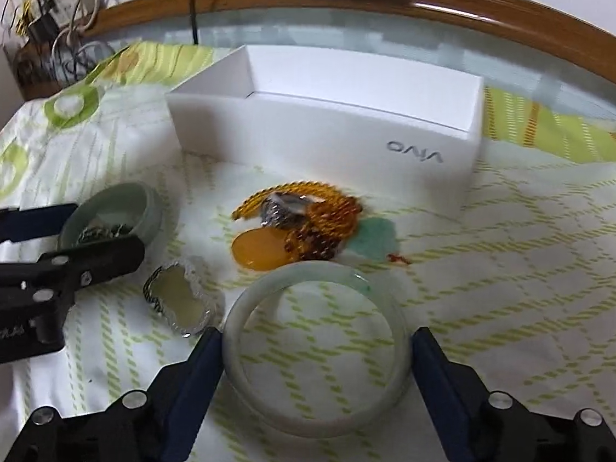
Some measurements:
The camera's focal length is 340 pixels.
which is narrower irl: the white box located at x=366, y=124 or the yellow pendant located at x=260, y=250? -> yellow pendant
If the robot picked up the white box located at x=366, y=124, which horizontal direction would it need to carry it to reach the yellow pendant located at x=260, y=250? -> left
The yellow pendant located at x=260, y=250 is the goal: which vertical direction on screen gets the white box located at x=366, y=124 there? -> down
